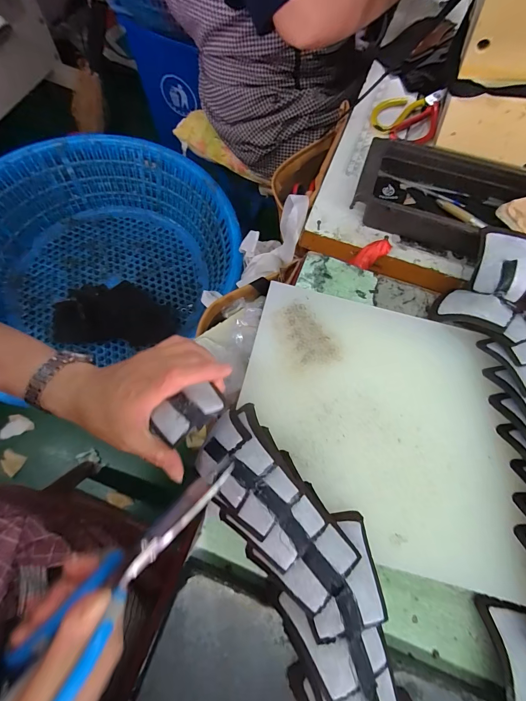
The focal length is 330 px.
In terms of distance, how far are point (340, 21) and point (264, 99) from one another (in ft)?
0.78

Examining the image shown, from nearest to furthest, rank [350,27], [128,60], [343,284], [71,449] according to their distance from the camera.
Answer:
[343,284]
[350,27]
[71,449]
[128,60]

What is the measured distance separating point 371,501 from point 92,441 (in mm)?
979

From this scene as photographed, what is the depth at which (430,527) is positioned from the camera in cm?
29.9

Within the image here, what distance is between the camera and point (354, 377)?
1.115ft

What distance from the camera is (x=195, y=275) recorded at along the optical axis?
0.71 meters

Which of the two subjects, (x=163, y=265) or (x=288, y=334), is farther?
(x=163, y=265)

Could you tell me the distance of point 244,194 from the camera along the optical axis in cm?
134.3

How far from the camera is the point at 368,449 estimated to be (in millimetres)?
320

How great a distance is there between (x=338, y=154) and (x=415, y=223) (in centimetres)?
18.5

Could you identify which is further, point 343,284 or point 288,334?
point 343,284

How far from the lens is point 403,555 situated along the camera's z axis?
290 mm

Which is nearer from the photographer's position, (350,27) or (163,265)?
(350,27)

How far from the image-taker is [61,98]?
1.41 metres

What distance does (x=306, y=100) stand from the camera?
679mm

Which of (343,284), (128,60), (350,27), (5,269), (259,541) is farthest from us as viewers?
(128,60)

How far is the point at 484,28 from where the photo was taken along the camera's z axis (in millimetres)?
315

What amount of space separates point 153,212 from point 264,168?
11.42 inches

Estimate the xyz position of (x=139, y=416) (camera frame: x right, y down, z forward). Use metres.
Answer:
(-0.096, 0.051, 0.254)

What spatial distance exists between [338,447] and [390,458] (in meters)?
0.05

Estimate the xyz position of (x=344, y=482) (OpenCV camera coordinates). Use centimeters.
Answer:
(7.6, 12.3, 30.6)

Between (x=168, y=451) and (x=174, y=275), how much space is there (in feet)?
1.73

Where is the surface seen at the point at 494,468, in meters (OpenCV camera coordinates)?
(0.227, 0.115, 0.321)
